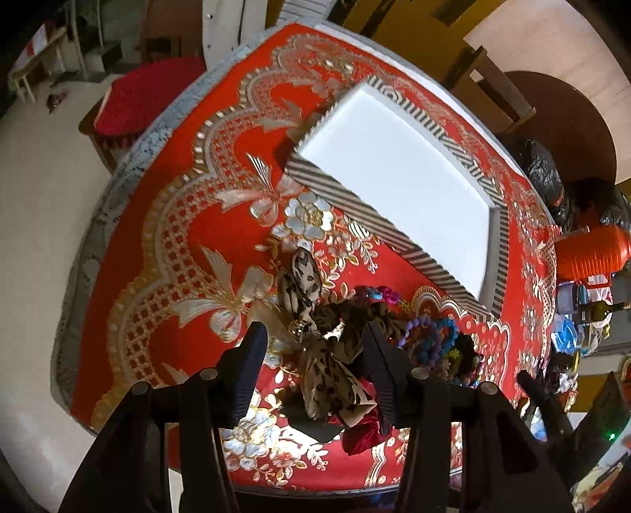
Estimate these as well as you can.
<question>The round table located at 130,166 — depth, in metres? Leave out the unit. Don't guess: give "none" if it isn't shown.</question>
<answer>0.173</answer>
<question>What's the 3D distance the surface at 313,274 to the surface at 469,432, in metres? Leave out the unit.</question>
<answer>0.143</answer>
